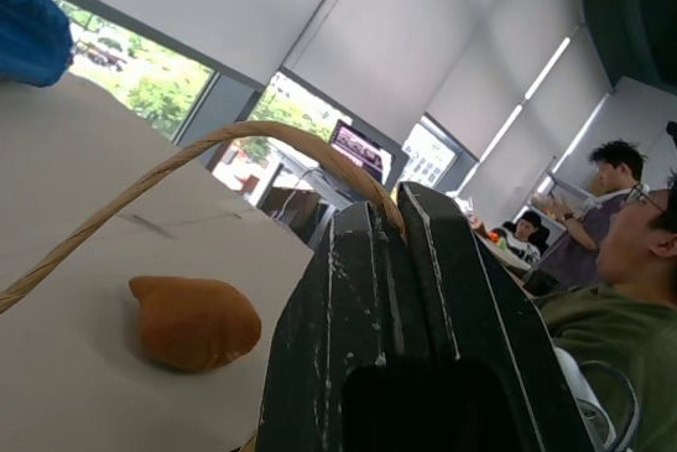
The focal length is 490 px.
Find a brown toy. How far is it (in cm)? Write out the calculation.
Location: (199, 325)
Edge pixels: (139, 324), (260, 324)
Span in the image = 260 − 139 = 121 px
Physical span ≈ 8.1 cm
Distance from the camera = focal length × physical span ÷ span in the image = 490 × 8.1 ÷ 121 = 32.8 cm
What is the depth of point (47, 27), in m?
0.581
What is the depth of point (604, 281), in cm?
88.7
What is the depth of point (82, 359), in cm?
28.0
